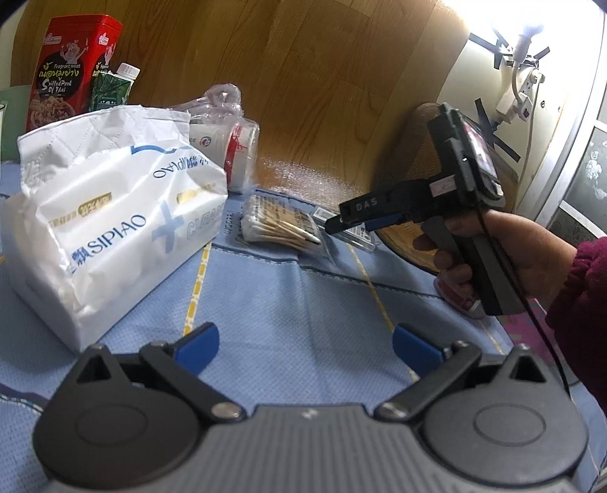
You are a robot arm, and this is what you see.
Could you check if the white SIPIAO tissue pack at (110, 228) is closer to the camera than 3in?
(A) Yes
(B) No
(B)
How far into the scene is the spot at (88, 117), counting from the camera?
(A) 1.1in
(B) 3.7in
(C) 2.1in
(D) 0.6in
(B)
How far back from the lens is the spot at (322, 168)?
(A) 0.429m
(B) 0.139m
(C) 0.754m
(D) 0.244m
(A)
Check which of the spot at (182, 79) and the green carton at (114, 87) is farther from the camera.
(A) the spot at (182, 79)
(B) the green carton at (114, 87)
(A)
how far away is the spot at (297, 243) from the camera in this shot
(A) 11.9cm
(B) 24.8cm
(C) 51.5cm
(B)
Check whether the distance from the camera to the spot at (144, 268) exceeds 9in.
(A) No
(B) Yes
(A)
